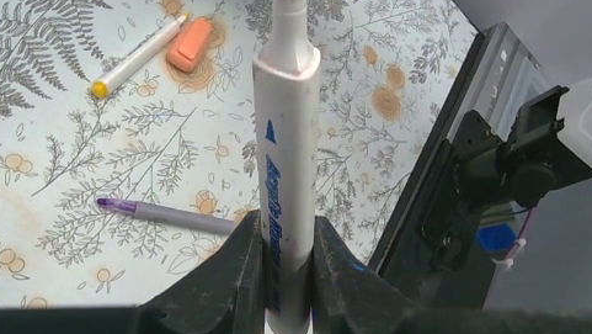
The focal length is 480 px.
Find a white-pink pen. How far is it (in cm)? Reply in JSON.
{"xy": [287, 62], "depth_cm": 8.2}
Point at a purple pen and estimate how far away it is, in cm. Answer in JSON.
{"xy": [145, 211], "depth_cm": 33.8}
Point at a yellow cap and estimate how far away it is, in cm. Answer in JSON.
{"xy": [99, 88], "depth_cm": 34.2}
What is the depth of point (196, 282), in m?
0.09
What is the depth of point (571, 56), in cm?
68.5
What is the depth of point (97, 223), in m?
0.33
